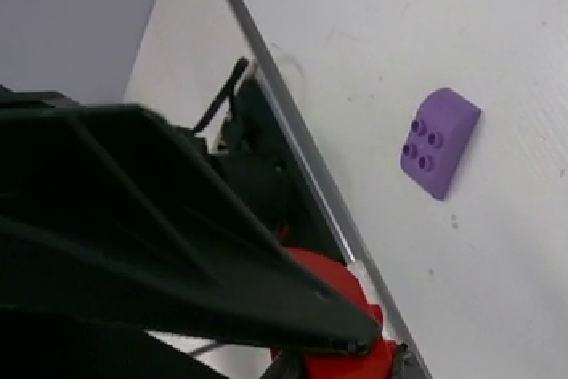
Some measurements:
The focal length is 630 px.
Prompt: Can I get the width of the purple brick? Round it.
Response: 3 centimeters wide.

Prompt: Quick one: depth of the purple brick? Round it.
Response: Roughly 38 centimeters from the viewpoint.

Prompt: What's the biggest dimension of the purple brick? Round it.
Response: 6 centimeters end to end.

